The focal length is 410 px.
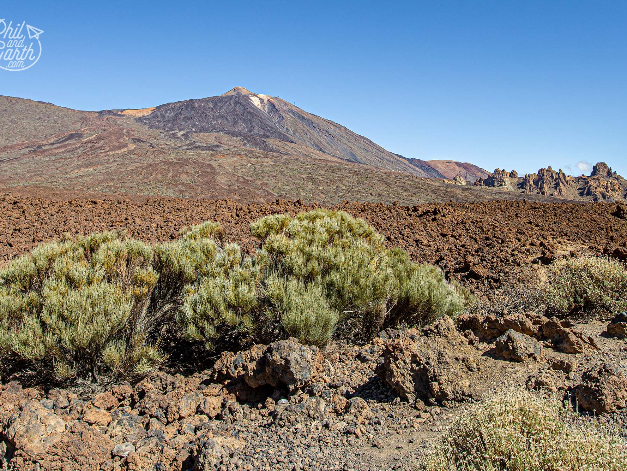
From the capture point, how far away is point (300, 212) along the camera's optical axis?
9.90 m

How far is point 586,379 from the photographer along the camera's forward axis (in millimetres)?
2713

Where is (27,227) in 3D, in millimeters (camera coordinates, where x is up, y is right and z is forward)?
(166, -5863, 8507)

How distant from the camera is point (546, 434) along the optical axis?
1.98m

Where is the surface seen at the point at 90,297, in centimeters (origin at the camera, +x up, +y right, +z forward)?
(-57, -205, 380)

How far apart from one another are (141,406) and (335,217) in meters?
4.32

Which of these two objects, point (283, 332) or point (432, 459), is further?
point (283, 332)

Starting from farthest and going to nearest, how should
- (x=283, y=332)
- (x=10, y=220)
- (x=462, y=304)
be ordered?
(x=10, y=220) > (x=462, y=304) > (x=283, y=332)

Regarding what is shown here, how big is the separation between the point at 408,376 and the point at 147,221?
7.72 m

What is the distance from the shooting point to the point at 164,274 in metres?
5.25

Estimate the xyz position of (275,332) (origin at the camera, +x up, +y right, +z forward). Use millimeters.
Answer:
(-1056, -419, 4501)

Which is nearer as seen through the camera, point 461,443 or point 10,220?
point 461,443

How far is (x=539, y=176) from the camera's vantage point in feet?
210

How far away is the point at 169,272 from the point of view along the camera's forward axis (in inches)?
207

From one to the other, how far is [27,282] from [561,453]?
496cm

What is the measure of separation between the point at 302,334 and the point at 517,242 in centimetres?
609

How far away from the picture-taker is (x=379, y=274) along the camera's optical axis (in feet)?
15.9

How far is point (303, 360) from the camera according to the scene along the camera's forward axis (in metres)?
3.42

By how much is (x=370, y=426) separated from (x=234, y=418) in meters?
1.09

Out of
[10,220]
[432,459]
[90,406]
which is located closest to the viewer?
[432,459]

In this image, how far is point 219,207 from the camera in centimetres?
1060

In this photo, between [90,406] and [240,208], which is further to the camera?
[240,208]

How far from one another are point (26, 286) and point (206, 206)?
20.8 ft
